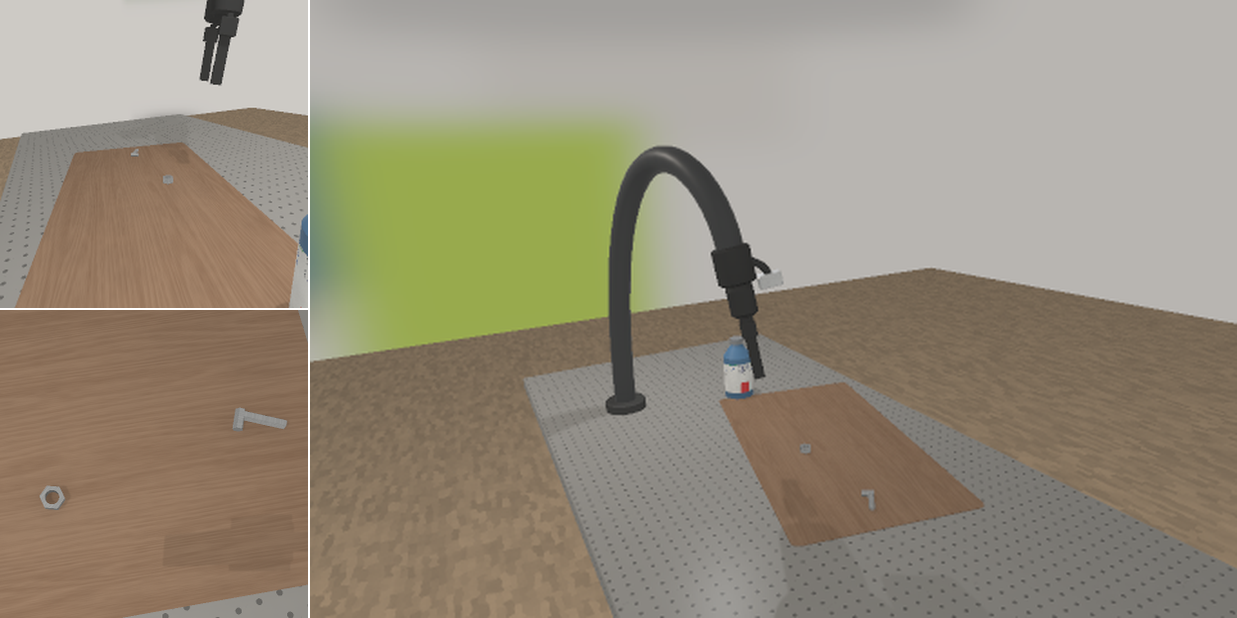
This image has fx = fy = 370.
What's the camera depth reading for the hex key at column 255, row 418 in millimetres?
365 mm
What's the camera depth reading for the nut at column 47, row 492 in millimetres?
308 mm
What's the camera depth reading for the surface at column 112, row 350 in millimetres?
364 mm
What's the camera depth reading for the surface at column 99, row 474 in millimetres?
330 mm
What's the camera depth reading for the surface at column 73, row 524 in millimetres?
314 mm
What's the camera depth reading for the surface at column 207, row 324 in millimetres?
391 mm
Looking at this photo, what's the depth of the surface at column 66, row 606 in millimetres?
295 mm
